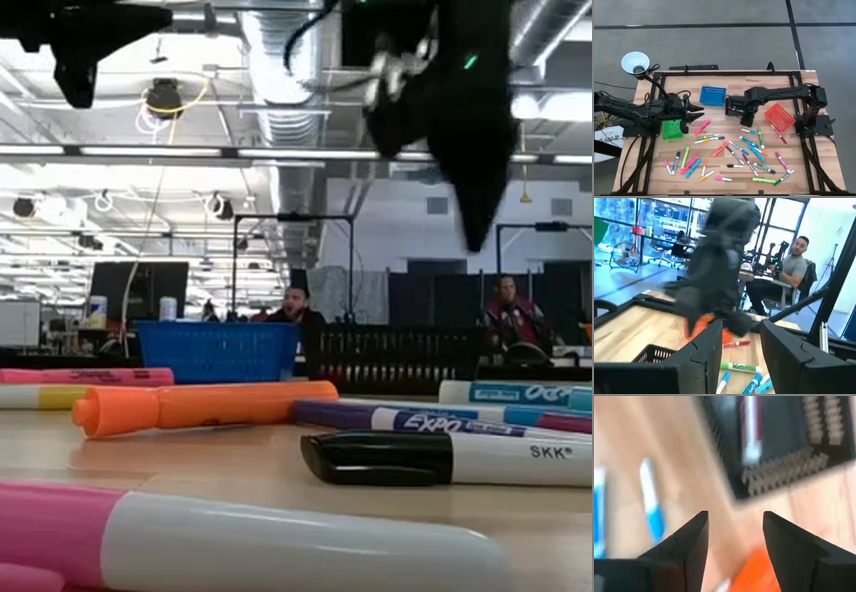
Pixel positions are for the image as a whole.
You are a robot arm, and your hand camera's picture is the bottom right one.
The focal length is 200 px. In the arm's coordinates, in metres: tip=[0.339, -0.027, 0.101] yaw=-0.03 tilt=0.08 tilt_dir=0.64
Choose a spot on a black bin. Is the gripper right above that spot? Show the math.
Black bin: at (789, 428)
Spot straight below the gripper: (720, 469)
Offset right in the picture: about 0.072 m
Offset up in the picture: about 0.043 m
Picture right, in the arm's axes = (cos(yaw), sin(yaw)) = (cos(-0.03), sin(-0.03)) = (1.000, -0.030)
Picture up, in the arm's axes = (-sin(yaw), cos(yaw)) = (0.030, 1.000)
Move = offset right * picture right + offset up * picture up = 0.072 * (1.000, -0.030) + 0.043 * (0.030, 1.000) = (0.073, 0.041) m
Target = tip + move = (0.339, -0.027) + (0.073, 0.041) = (0.412, 0.014) m
Distance to move = sqrt(0.073^2 + 0.041^2) = 0.084 m
Lined up (within 0.02 m)? 0.084 >= 0.02, so no
